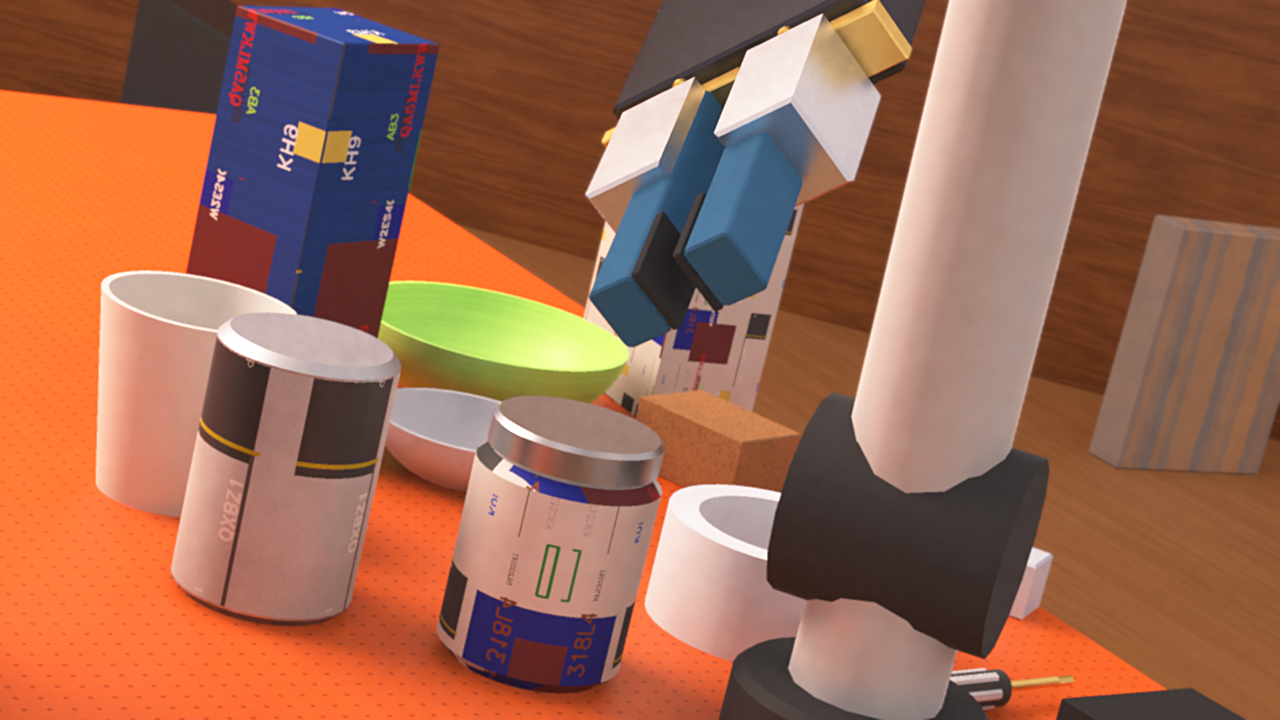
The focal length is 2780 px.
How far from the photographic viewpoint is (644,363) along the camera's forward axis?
4.946 feet

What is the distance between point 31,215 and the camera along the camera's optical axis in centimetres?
163.5

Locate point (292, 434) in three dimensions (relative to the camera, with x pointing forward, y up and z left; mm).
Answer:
(1078, -29, 135)

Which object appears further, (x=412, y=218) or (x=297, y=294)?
(x=412, y=218)

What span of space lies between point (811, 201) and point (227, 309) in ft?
11.664

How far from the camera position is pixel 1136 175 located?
15.272 feet

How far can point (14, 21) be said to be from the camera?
4.928 metres

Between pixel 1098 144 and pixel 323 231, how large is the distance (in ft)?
11.479

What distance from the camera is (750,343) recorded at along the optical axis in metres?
1.516

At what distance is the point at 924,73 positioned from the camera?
184.16 inches

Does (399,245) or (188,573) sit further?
(399,245)

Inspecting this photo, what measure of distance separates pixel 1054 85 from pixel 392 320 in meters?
0.590

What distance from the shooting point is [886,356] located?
3.379 ft

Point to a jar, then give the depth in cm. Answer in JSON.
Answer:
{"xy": [552, 544], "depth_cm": 107.8}

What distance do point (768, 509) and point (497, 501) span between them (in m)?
0.207

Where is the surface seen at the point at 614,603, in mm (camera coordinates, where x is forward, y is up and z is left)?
(1097, -96, 10)

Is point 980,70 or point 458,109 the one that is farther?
point 458,109

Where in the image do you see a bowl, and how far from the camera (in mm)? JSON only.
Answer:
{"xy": [497, 339], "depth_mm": 1524}

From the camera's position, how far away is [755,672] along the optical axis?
107.6 cm
